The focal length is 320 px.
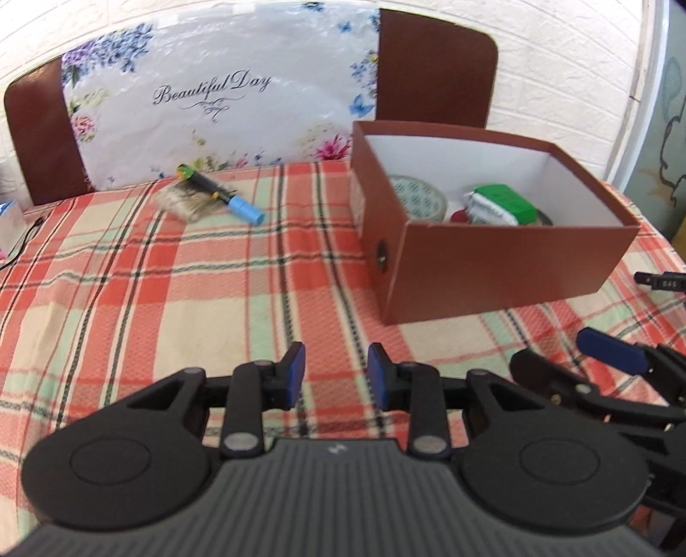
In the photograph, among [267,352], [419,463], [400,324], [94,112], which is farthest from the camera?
[94,112]

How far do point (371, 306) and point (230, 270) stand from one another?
0.441 feet

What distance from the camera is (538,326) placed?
25.4 centimetres

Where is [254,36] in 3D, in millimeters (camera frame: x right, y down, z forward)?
(-105, -314, 325)

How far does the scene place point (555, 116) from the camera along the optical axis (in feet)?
1.57

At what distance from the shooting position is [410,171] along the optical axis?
0.34 m

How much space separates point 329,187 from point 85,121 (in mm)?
394

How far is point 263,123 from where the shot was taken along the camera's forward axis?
0.41m

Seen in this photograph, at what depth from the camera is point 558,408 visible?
2.47 inches

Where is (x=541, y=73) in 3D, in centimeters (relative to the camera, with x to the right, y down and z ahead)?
(38.7, -37.9, 41.4)

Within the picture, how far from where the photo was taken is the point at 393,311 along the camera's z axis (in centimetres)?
24.1

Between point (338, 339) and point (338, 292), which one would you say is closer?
point (338, 339)

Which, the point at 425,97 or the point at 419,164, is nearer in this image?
the point at 419,164

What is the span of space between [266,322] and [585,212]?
376 millimetres

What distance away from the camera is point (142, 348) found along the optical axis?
8.80 inches

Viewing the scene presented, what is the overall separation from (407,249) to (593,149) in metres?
0.74

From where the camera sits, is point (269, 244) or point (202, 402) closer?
point (202, 402)

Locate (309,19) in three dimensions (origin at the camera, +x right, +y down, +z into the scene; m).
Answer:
(-0.033, -0.339, 0.322)

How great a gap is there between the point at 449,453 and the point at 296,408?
160mm

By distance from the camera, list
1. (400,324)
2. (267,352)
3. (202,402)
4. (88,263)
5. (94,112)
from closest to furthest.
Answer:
(202,402), (267,352), (400,324), (88,263), (94,112)

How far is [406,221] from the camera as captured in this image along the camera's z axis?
0.18 metres

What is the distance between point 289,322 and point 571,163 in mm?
384

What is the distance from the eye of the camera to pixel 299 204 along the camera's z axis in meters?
0.36
